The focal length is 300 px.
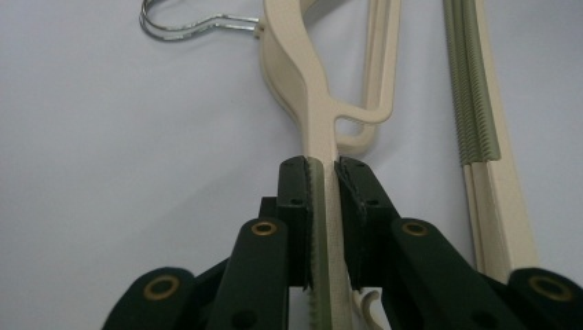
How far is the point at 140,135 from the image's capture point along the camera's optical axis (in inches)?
5.99

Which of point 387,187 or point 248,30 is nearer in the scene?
point 387,187

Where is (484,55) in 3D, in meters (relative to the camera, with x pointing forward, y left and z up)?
(0.173, -0.113, 0.064)

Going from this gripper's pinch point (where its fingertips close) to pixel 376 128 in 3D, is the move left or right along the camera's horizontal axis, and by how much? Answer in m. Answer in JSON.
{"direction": "right", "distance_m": 0.033}

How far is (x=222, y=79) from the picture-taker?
0.17m

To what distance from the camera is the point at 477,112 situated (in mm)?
150

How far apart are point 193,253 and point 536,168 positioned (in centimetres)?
16.9

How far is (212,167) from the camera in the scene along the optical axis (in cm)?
14.5

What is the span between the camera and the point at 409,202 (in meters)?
0.14

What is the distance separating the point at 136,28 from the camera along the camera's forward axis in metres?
0.19

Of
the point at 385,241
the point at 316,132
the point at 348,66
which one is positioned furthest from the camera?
the point at 348,66

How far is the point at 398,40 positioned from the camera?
187 mm

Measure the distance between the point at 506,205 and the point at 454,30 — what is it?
0.13 m

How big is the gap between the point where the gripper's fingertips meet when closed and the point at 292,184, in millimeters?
30

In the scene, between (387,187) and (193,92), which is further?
(193,92)

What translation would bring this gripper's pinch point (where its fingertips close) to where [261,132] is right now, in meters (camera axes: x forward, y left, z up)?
(0.040, 0.025, 0.024)

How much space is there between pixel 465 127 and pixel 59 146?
20.6 centimetres

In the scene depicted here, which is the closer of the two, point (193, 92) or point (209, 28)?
point (193, 92)

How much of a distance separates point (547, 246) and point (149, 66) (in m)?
0.22

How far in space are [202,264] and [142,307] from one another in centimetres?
7.6

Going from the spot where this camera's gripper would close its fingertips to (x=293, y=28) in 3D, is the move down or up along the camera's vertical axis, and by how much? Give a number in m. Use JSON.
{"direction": "up", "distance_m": 0.064}

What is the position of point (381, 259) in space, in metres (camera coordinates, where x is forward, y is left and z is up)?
(0.076, -0.023, -0.024)

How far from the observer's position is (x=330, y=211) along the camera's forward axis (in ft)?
0.29

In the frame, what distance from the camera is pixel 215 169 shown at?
5.67 inches

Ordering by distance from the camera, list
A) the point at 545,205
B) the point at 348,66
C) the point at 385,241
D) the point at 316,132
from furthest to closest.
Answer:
the point at 348,66, the point at 545,205, the point at 316,132, the point at 385,241

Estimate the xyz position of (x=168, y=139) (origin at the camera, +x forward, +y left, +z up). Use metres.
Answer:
(0.151, 0.063, 0.013)

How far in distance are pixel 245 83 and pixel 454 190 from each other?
0.12 metres
